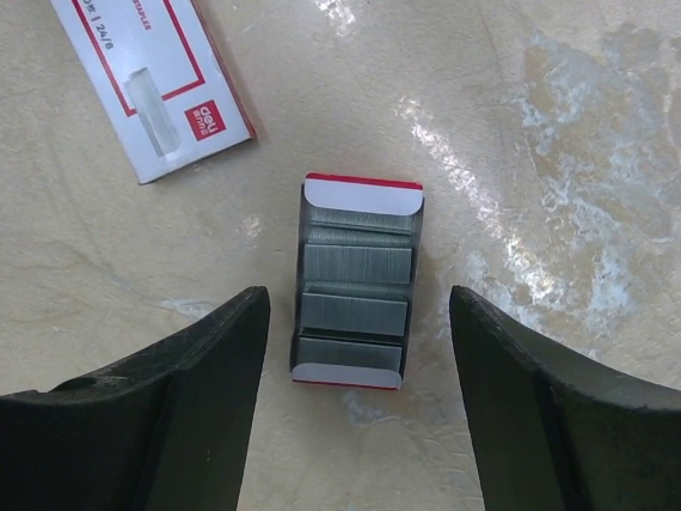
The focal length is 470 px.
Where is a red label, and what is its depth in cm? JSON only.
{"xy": [206, 120], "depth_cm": 14.6}
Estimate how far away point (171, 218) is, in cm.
16.2
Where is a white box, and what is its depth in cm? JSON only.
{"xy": [121, 0], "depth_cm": 13.9}
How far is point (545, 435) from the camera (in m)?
0.072
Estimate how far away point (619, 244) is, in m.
0.166
